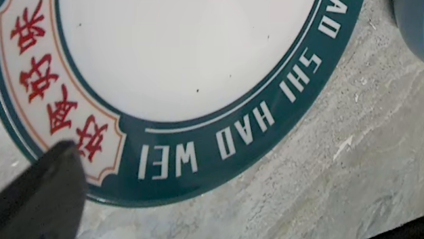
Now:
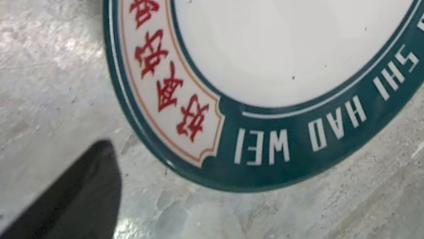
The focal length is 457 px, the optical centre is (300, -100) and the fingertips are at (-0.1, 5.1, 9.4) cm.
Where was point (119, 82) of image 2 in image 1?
[3, 109]
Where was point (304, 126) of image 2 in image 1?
[212, 136]
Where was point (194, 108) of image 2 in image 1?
[91, 128]
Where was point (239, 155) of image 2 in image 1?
[143, 170]
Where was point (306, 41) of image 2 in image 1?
[207, 54]
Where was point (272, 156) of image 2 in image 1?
[179, 168]
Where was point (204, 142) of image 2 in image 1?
[103, 161]
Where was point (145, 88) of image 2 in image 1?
[35, 113]
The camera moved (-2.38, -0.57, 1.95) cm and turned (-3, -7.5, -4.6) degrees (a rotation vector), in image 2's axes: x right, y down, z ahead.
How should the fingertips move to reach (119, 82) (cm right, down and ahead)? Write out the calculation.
In image 1: (3, 109)
Lens distortion: small
With the camera's turn undone = (3, 109) rotated by (3, 7.5, 4.6) degrees = (74, 47)
Disparity in x = 74 - 119 = -45 px
Pixels from centre = 74 - 300 = -226 px
Depth = (focal length × move right - pixels from centre × move ahead) / disparity = (457 × (-2.38) - (-226) × 1.95) / (-45) = (-1087.66 - (-440.7)) / (-45) = -646.96 / (-45) = 14.4 cm
Right of the camera ≈ -5.7 cm
Down from the camera ≈ 5.3 cm
Offset = (right, down, depth) - fingertips = (-5.7, 5.3, 14.4) - (-0.1, 5.1, 9.4) = (-5.6, 0.2, 5.0) cm
Between the fingers? no
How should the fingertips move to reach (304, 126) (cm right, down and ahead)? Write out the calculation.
In image 1: (212, 136)
Lens distortion: small
With the camera's turn undone = (212, 136) rotated by (3, 7.5, 4.6) degrees = (257, 97)
Disparity in x = 257 - 304 = -47 px
Pixels from centre = 257 - 300 = -43 px
Depth = (focal length × move right - pixels from centre × move ahead) / disparity = (457 × (-2.38) - (-43) × 1.95) / (-47) = (-1087.66 - (-83.85)) / (-47) = -1003.81 / (-47) = 21.4 cm
Right of the camera ≈ 0.2 cm
Down from the camera ≈ 9.9 cm
Offset = (right, down, depth) - fingertips = (0.2, 9.9, 21.4) - (-0.1, 5.1, 9.4) = (0.3, 4.8, 12.0) cm
Between the fingers? no
